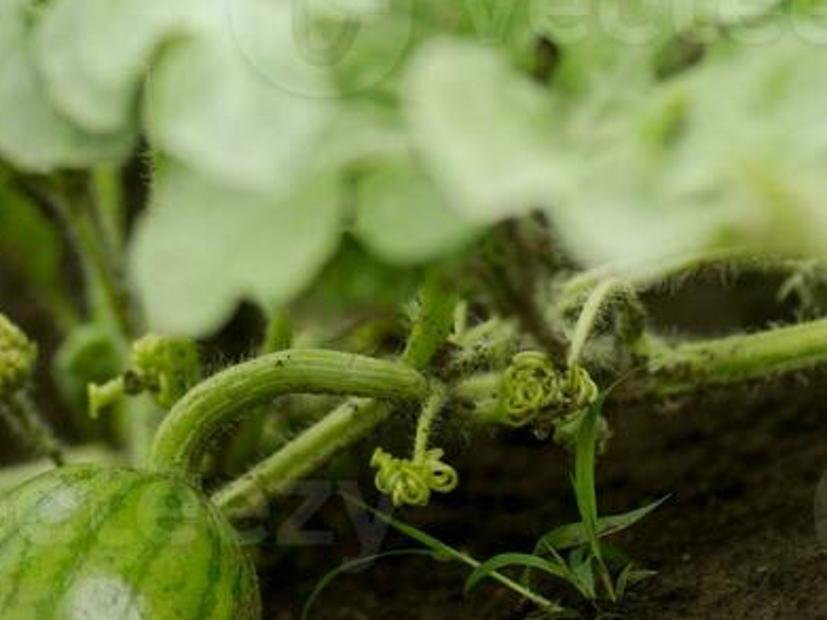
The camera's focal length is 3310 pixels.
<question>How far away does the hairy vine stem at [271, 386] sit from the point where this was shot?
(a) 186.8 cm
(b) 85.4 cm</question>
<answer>(b)</answer>
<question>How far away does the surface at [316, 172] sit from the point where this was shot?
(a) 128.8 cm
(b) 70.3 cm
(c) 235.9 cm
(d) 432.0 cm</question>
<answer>(b)</answer>
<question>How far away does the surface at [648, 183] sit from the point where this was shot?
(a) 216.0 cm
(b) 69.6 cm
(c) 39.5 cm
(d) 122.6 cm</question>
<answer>(b)</answer>
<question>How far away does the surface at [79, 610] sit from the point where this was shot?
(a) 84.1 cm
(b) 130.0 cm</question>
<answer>(a)</answer>
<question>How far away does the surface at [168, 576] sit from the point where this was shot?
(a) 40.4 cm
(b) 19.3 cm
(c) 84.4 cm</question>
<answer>(c)</answer>
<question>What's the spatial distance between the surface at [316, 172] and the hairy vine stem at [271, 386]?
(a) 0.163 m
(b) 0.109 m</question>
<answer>(a)</answer>
